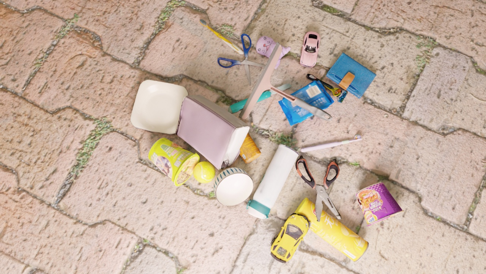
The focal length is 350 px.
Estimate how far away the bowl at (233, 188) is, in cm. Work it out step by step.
Edges: (213, 186), (253, 186)
Actual span parallel to the image plane ≈ 11.5 cm
Apparent span = 253 - 213 = 40 px
Distance = focal length · actual span / apparent span = 350 · 11.5 / 40 = 100.6 cm
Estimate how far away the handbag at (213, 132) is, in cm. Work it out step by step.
Edges: (180, 113), (239, 151)
Actual span parallel to the image plane ≈ 20.7 cm
Apparent span = √((239 - 180)² + (151 - 113)²) = 70 px
Distance = focal length · actual span / apparent span = 350 · 20.7 / 70 = 103.5 cm
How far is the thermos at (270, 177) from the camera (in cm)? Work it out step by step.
Edges: (289, 147), (254, 216)
Actual span parallel to the image plane ≈ 22.9 cm
Apparent span = √((289 - 254)² + (216 - 147)²) = 77 px
Distance = focal length · actual span / apparent span = 350 · 22.9 / 77 = 104.1 cm
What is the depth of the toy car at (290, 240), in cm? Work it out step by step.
Edges: (303, 215), (275, 259)
Actual span parallel to the image plane ≈ 14.8 cm
Apparent span = √((303 - 275)² + (259 - 215)²) = 52 px
Distance = focal length · actual span / apparent span = 350 · 14.8 / 52 = 99.6 cm
